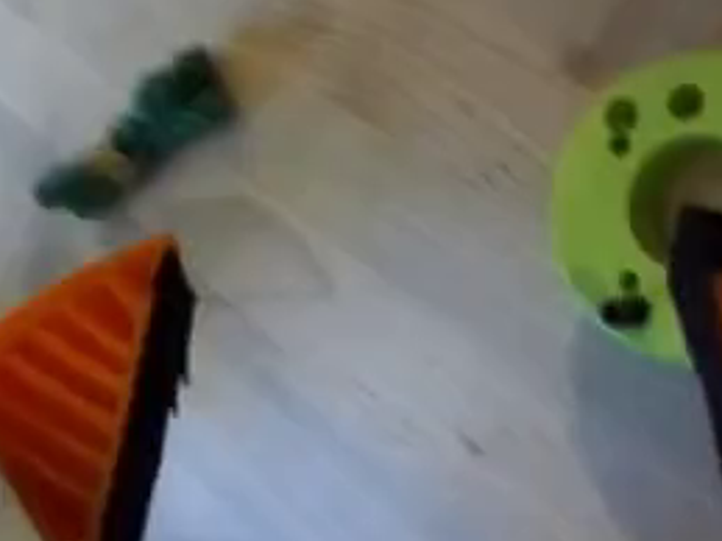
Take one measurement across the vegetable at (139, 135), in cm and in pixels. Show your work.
Physical span ≈ 9.9 cm
Opposite edges: (44, 206), (221, 76)
Apparent span = sqrt((221 - 44)^2 + (206 - 76)^2) = 220 px
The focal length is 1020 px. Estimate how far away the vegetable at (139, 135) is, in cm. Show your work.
Depth = focal length * physical span / apparent span = 1020 * 9.9 / 220 = 45.9 cm
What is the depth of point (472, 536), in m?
0.336
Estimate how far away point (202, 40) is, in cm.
44.6
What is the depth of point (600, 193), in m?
0.303
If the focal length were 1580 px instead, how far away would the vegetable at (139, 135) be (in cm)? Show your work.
Depth = focal length * physical span / apparent span = 1580 * 9.9 / 220 = 71.1 cm
